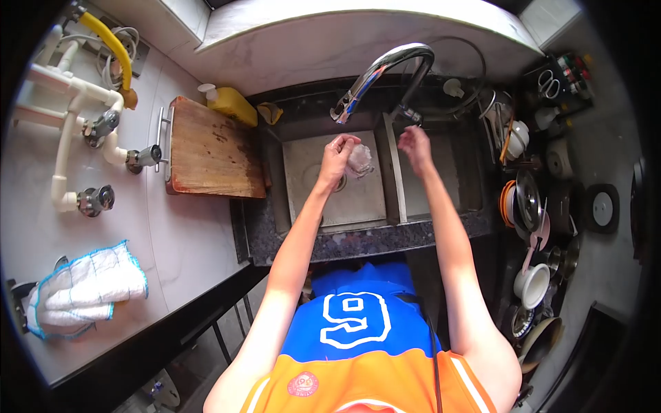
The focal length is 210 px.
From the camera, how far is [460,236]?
1.224 feet

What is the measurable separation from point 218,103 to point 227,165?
0.599 feet

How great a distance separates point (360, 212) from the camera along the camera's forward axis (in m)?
0.870

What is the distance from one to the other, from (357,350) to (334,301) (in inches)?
6.02

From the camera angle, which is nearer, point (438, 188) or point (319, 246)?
point (438, 188)

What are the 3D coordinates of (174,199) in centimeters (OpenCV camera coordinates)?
(-32.1, -2.2, 37.5)

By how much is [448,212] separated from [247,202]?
59.9cm

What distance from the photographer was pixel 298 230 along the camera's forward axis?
0.419 m

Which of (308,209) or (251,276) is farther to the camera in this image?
(251,276)

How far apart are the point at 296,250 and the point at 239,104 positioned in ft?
1.501

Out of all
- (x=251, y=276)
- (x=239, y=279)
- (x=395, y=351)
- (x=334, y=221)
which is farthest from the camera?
(x=334, y=221)

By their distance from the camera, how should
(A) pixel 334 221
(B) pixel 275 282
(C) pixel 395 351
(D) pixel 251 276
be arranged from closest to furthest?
(C) pixel 395 351 → (B) pixel 275 282 → (D) pixel 251 276 → (A) pixel 334 221

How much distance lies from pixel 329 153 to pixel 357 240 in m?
0.340

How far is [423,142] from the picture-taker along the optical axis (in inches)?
17.99

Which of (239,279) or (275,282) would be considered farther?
(239,279)

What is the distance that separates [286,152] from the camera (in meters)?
0.891

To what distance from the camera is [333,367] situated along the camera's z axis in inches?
8.61

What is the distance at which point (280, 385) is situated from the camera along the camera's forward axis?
19.1 centimetres

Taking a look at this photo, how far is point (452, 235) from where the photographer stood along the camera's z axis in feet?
1.252

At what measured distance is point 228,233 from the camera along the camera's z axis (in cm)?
60.5

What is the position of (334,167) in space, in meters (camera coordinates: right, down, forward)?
(0.022, -0.086, 0.419)

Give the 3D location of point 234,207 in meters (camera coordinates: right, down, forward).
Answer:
(-0.288, -0.008, 0.641)

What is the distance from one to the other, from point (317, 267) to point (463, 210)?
69.0cm
